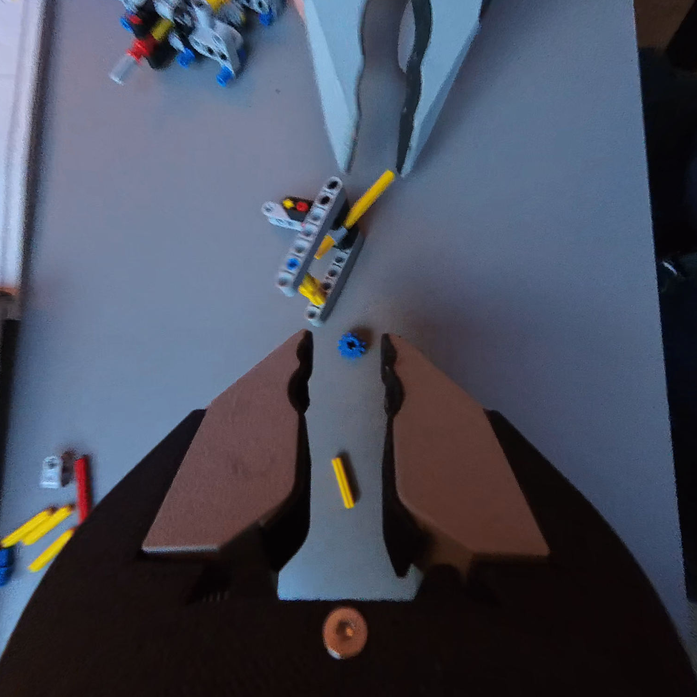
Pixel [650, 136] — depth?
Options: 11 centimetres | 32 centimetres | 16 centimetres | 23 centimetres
32 centimetres
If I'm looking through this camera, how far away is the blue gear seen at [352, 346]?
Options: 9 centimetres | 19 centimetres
19 centimetres
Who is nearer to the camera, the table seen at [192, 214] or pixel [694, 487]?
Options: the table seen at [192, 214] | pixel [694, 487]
the table seen at [192, 214]
